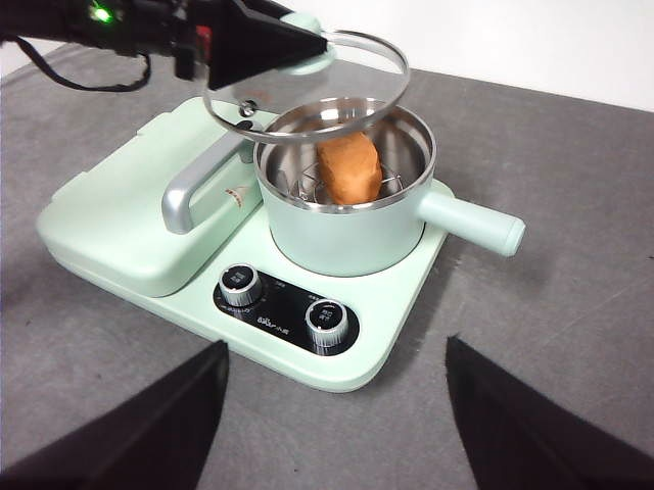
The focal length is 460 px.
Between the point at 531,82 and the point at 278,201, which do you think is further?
the point at 531,82

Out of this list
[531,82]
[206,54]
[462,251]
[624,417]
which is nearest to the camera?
[206,54]

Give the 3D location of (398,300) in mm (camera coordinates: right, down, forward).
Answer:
(53, 49, 389)

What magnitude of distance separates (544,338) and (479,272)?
3.48 inches

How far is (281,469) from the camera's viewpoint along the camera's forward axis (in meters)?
0.357

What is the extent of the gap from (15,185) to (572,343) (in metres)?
0.682

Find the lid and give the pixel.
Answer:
[308,86]

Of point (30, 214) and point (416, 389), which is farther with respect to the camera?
point (30, 214)

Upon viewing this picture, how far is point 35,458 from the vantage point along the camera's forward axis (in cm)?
7.1

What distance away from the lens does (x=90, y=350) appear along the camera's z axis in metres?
0.436

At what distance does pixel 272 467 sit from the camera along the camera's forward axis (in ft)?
1.174

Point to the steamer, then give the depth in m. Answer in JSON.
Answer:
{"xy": [342, 230], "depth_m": 0.363}

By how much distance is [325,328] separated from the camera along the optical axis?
357 mm

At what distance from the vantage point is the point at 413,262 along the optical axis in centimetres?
41.6

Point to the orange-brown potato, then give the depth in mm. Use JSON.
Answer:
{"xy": [347, 168], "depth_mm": 386}

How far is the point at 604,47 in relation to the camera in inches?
24.80

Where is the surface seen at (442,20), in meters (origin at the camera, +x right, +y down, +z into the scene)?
(0.164, -0.340, 0.707)

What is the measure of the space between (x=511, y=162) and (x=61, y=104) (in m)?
0.692

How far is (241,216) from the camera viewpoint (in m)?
0.454

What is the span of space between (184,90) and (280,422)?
58.2 cm
